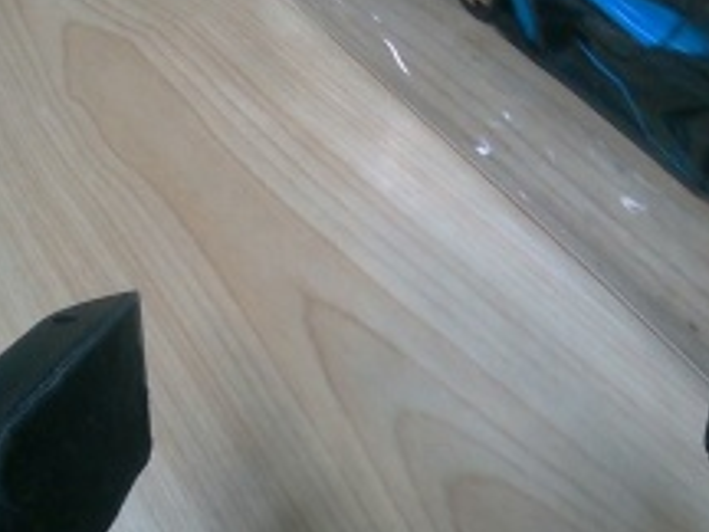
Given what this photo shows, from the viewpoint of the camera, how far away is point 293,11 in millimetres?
202

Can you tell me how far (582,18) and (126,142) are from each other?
11.0 cm

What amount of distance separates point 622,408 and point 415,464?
37mm

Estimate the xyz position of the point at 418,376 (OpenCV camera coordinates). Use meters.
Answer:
(0.012, 0.020, 0.130)

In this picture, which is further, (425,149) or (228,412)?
(425,149)

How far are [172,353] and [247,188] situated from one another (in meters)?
0.043

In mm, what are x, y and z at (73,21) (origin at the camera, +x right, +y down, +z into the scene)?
(-82, -72, 213)

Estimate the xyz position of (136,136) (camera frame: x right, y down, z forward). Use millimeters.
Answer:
(-54, -32, 179)

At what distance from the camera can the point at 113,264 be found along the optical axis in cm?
15.5

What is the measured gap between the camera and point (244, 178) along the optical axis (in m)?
0.165

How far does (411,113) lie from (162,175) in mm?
61

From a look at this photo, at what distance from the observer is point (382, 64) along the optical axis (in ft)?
0.602

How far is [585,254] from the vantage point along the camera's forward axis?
14.1cm

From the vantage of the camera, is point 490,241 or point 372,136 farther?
point 372,136

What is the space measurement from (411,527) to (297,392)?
32 millimetres

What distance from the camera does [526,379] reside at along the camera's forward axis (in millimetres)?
127

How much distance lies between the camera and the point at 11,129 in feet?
0.614

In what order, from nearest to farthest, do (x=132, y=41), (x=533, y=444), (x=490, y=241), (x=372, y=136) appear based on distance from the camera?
(x=533, y=444)
(x=490, y=241)
(x=372, y=136)
(x=132, y=41)

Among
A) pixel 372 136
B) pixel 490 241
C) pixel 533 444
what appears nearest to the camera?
pixel 533 444

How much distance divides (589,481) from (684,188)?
0.067 m

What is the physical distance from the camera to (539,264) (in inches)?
5.55

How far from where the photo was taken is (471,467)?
0.389 feet

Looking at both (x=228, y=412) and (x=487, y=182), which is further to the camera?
(x=487, y=182)
